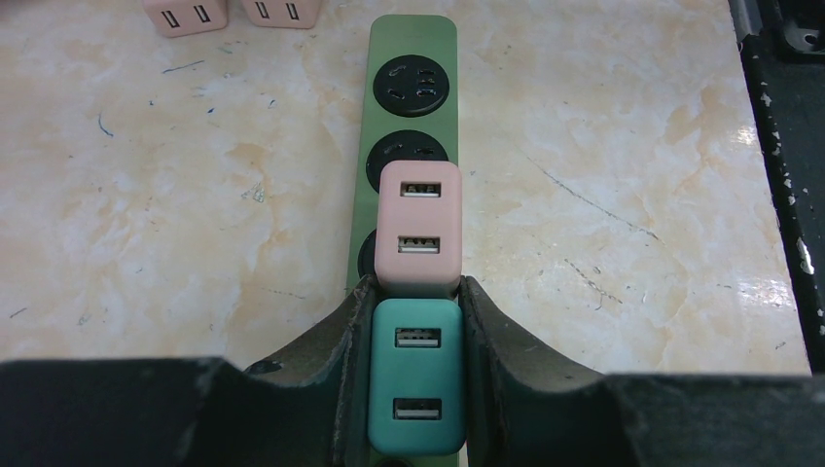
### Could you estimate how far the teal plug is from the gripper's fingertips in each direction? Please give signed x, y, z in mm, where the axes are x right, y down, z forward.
(-1, 16, -39)

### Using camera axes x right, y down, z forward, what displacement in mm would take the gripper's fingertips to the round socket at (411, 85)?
(-4, -91, 55)

